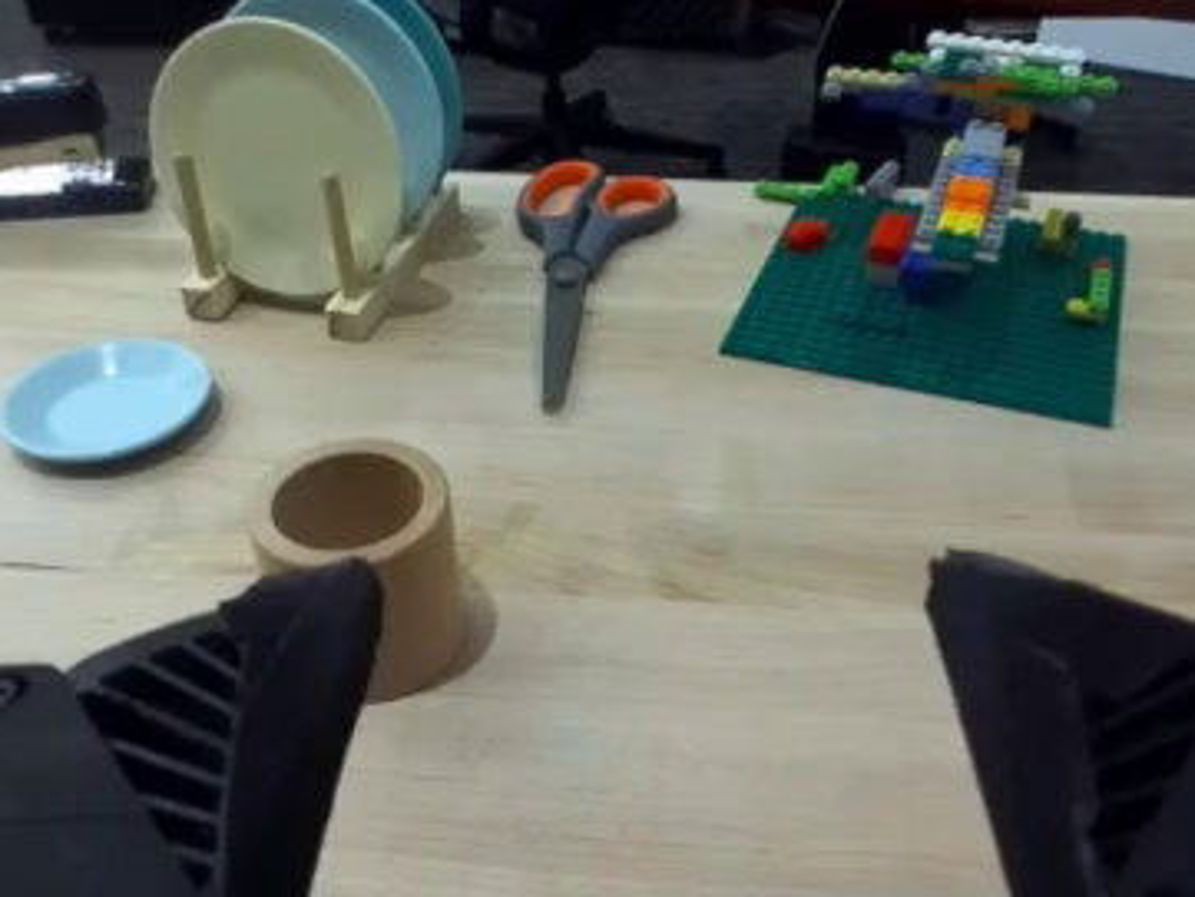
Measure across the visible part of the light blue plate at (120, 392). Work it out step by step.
Physical span ≈ 7.9 cm
Edges: (1, 402), (206, 402)
Span in the image = 206 - 1 = 205 px
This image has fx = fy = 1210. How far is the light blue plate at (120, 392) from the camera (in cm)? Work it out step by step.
Distance = focal length · physical span / span in the image = 1210 · 7.9 / 205 = 46.6 cm
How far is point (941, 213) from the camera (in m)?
0.46
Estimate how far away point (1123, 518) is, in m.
0.43
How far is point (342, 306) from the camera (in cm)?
51.1
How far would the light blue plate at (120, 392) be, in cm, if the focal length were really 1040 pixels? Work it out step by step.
Distance = focal length · physical span / span in the image = 1040 · 7.9 / 205 = 40.1 cm
